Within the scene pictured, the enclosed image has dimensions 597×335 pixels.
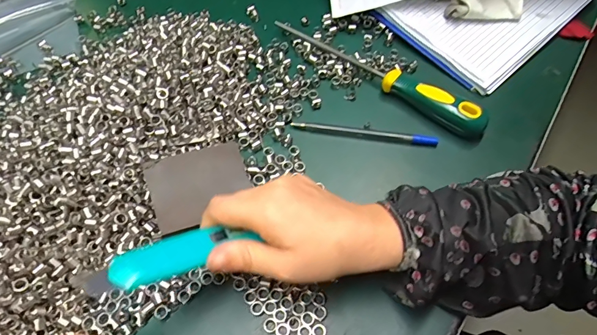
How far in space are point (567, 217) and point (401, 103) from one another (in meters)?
0.184

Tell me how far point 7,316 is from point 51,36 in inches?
13.00

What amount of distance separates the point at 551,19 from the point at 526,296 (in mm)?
323

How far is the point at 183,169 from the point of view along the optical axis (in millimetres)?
337

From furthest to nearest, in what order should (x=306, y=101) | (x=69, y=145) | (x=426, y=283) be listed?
1. (x=306, y=101)
2. (x=69, y=145)
3. (x=426, y=283)

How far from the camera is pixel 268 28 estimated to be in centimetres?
47.5

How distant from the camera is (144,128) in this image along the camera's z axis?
1.206 feet

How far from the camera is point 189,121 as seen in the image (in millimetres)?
379

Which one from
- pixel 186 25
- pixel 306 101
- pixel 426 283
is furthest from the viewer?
pixel 186 25

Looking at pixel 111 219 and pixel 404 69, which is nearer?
pixel 111 219

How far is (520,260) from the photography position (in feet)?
0.901

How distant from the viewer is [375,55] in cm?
43.8

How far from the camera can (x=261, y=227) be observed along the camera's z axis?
9.84 inches

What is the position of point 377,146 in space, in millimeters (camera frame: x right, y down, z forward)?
(77, -21, 388)

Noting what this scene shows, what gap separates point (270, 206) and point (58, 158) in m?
0.209

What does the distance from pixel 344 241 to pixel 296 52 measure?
0.869 feet

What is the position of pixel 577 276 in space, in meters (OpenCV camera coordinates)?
(0.185, 0.072, 0.265)

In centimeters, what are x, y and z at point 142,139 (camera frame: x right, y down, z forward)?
(-14.3, -2.6, 36.7)

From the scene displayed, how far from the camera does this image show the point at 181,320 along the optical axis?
312 mm

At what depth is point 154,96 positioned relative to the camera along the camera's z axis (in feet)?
1.221

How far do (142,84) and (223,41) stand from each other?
0.107 meters

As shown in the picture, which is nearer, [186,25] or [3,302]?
[3,302]

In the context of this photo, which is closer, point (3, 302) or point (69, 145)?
point (3, 302)
